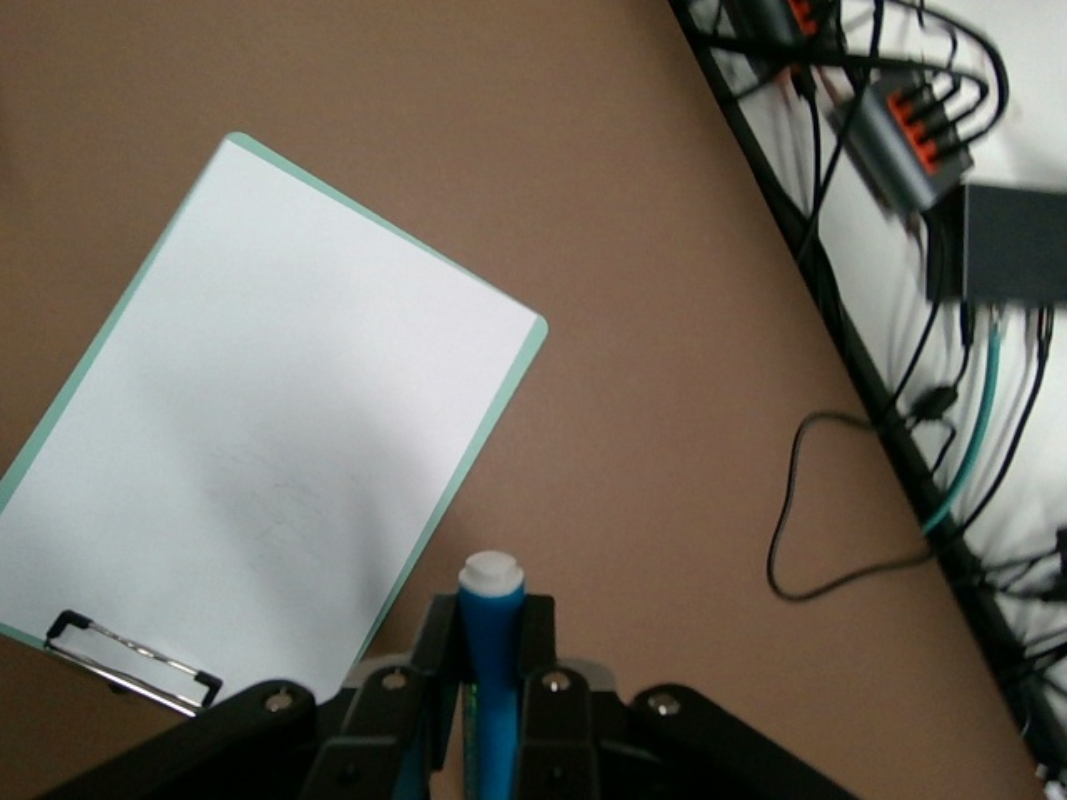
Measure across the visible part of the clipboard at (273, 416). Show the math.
True size: about 28.4 cm
Endpoints: (134, 643), (391, 225)
Apparent size = sqrt((391 - 134)^2 + (643 - 225)^2) = 491 px
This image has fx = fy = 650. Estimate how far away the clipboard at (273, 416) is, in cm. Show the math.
Distance from the camera = focal length * true size / apparent size = 650 * 28.4 / 491 = 37.6 cm
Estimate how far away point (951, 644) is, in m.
0.47
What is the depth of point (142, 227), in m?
0.37
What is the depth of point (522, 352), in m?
0.41
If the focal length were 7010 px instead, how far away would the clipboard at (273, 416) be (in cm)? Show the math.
Distance from the camera = focal length * true size / apparent size = 7010 * 28.4 / 491 = 405.5 cm
